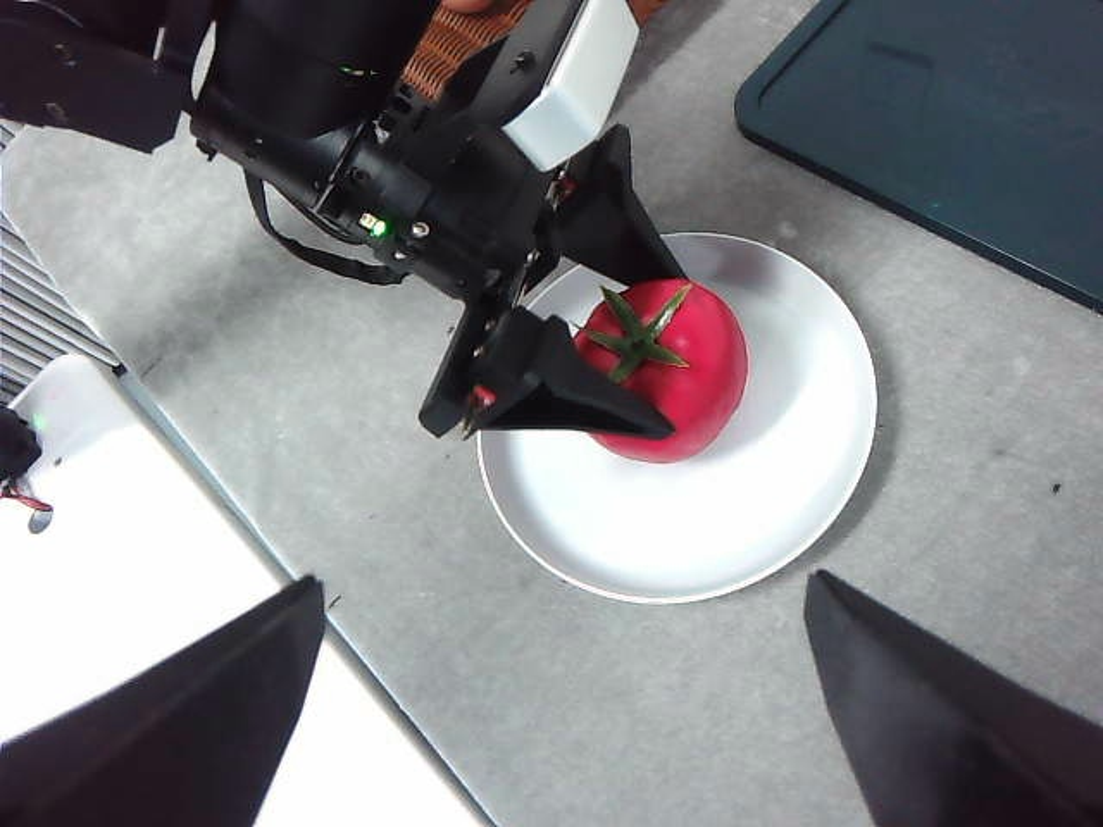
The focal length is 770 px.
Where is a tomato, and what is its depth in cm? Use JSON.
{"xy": [664, 336], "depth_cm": 31.8}
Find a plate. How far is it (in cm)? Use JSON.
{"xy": [695, 529], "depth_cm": 34.8}
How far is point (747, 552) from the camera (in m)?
0.33
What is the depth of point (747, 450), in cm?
35.4
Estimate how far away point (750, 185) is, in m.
0.41
